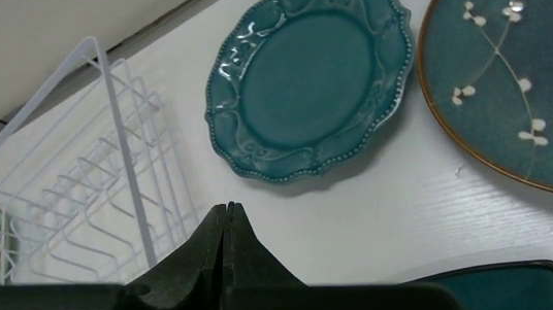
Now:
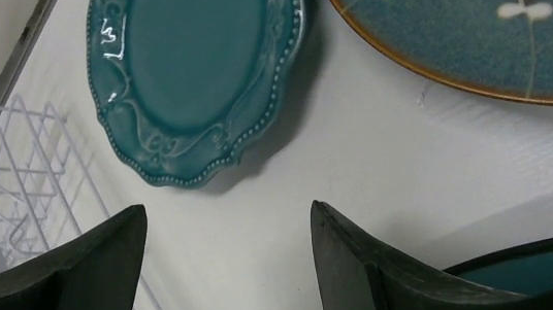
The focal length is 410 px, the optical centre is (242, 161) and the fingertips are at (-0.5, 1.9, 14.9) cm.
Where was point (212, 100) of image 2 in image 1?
[308, 131]
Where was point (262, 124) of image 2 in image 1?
[350, 155]
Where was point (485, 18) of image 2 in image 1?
[511, 135]
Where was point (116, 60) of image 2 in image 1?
[233, 80]
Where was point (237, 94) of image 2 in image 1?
[330, 133]
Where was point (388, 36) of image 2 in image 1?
[454, 127]
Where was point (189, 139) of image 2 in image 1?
[279, 152]
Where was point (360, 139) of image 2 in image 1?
[410, 185]
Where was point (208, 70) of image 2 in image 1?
[311, 111]
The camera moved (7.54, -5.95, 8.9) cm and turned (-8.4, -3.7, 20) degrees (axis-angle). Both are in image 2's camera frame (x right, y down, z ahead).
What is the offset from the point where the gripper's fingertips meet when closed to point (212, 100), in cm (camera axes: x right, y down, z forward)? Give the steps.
In image 1: (308, 131)
Lens distortion: small
Without the rotation = (308, 131) rotated by (8.4, 3.7, -20) degrees = (312, 43)
Parallax in x = 312 - 212 = 100 px
Pixels from centre = 312 - 242 = 70 px
Depth = (focal length * move right - pixels from centre * move ahead) / parallax = (410 * 7.54 - 70 * 8.9) / 100 = (3091.4 - 623) / 100 = 2468.4 / 100 = 24.7 cm
Right of the camera = (x - centre x) * depth / focal length = (212 - 242) * 24.7 / 410 = -1.8 cm
Down from the camera = (y - centre y) * depth / focal length = (100 - 161) * 24.7 / 410 = -3.7 cm
From the fingertips = (right, down, depth) - fingertips = (-1.8, -3.7, 24.7) - (-0.5, 1.9, 14.9) = (-1.3, -5.6, 9.8) cm
Is that point where the fingertips would close? no
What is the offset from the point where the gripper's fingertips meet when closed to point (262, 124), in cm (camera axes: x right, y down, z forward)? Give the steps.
In image 1: (350, 155)
Lens distortion: small
Without the rotation = (350, 155) rotated by (8.4, 3.7, -20) degrees = (361, 52)
Parallax in x = 361 - 262 = 99 px
Pixels from centre = 361 - 242 = 119 px
Depth = (focal length * move right - pixels from centre * move ahead) / parallax = (410 * 7.54 - 119 * 8.9) / 99 = (3091.4 - 1059.1) / 99 = 2032.3 / 99 = 20.5 cm
Right of the camera = (x - centre x) * depth / focal length = (262 - 242) * 20.5 / 410 = 1.0 cm
Down from the camera = (y - centre y) * depth / focal length = (124 - 161) * 20.5 / 410 = -1.9 cm
From the fingertips = (right, down, depth) - fingertips = (1.0, -1.9, 20.5) - (-0.5, 1.9, 14.9) = (1.5, -3.8, 5.6) cm
Is that point where the fingertips would close? no
